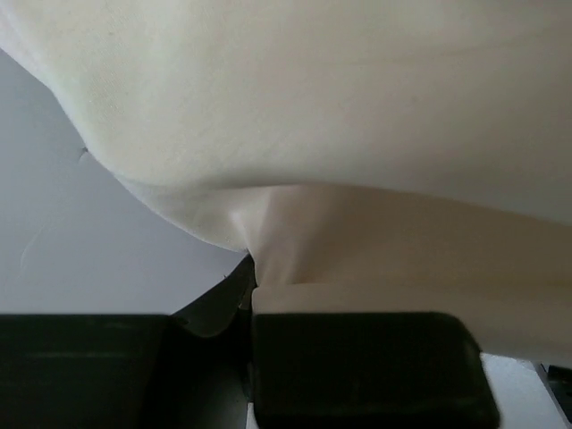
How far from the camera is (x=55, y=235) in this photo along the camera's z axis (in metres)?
0.237

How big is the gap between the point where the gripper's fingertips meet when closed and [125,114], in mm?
98

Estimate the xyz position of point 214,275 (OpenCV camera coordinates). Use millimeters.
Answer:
(-58, 51, 311)

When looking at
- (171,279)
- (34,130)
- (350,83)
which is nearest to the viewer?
(350,83)

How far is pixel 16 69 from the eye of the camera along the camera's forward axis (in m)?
0.221

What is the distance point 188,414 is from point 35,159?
24.6 cm

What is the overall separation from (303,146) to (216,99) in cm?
4.5

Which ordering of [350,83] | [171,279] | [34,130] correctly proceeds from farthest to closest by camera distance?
[171,279] > [34,130] > [350,83]

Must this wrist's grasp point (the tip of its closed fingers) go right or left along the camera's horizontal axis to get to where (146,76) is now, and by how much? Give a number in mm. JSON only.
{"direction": "left", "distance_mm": 57}

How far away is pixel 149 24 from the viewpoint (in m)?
0.158

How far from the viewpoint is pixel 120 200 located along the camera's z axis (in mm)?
262

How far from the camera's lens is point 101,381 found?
3.1cm

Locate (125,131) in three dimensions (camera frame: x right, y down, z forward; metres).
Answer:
(-0.075, -0.042, 0.169)

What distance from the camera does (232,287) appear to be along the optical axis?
0.328 ft

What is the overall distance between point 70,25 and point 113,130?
5.3 cm

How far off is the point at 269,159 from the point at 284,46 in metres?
0.048

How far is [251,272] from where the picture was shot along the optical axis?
4.47 inches

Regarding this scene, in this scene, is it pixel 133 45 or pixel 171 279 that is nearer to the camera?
pixel 133 45

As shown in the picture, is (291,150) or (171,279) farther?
(171,279)

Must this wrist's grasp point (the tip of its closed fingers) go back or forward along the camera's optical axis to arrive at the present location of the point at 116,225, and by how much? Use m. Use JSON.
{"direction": "forward", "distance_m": 0.112}

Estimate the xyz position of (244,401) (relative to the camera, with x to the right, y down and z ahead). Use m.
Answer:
(-0.007, 0.038, 0.073)

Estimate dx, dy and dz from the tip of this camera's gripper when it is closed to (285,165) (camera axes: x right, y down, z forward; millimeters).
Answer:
(8, -39, 0)

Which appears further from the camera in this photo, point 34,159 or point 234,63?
point 34,159

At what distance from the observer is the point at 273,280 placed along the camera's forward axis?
0.107 metres

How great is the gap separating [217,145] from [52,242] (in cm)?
15.8

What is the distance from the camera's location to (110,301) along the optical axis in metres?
0.259

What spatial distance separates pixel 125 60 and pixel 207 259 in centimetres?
18.1
